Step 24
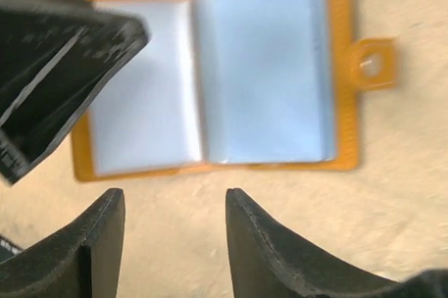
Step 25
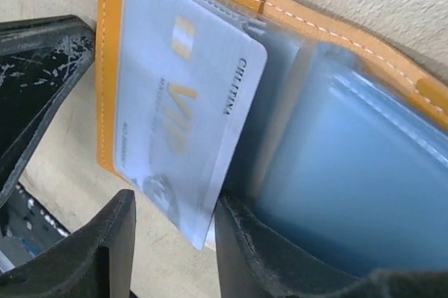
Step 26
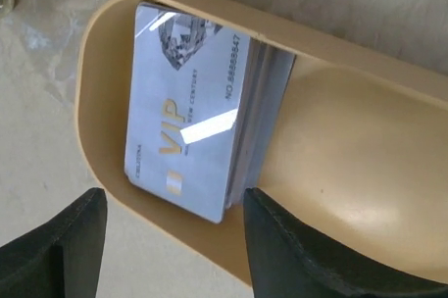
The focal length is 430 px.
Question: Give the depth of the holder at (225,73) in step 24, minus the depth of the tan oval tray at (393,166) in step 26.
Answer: 6.2 cm

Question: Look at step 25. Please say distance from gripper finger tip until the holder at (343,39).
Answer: roughly 7.8 cm

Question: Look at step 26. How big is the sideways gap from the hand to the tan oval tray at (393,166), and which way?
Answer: right: 8.6 cm

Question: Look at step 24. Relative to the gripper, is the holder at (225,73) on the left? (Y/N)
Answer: N

